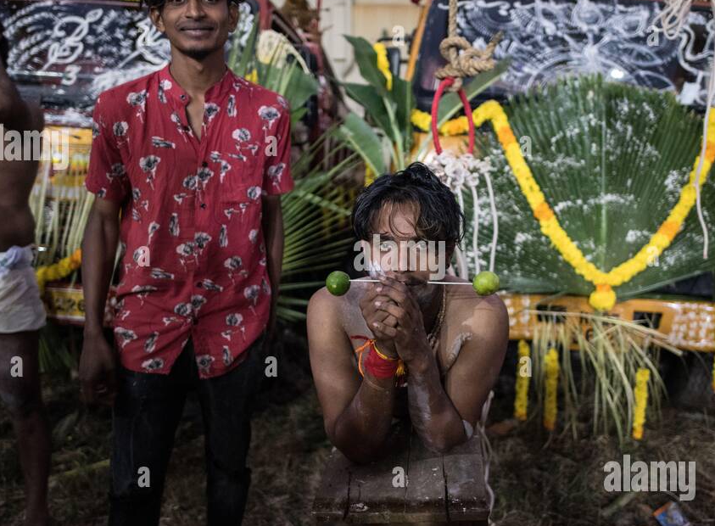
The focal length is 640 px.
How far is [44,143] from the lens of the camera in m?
3.13

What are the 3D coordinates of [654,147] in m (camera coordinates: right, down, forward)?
(1.31, -0.51, 2.75)

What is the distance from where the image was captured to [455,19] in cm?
189

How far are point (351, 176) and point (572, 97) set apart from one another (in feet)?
4.99

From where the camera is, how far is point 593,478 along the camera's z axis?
8.86 feet

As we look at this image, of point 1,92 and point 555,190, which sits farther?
point 555,190

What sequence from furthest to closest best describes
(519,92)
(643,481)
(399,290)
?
(519,92) > (643,481) > (399,290)

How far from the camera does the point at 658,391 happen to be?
3133mm

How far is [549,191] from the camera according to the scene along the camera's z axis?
2.80 metres

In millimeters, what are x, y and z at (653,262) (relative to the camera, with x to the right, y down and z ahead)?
(1319, -1, 2762)

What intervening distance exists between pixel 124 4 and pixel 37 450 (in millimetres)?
2484

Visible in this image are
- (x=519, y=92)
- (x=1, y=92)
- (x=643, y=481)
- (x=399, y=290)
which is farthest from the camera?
(x=519, y=92)

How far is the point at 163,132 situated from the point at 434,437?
3.51ft

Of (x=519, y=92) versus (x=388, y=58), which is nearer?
(x=519, y=92)

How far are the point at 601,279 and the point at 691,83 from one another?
4.46ft

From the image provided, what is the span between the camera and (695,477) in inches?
104

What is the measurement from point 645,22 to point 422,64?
4.10ft

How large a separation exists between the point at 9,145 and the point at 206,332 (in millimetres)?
1123

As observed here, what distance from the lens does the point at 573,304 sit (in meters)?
2.87

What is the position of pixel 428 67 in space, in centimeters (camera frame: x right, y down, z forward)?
(40, -107, 354)

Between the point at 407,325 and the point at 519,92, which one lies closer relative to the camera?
the point at 407,325

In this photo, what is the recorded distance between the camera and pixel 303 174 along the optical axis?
3281 mm

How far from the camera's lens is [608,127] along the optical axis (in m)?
2.76
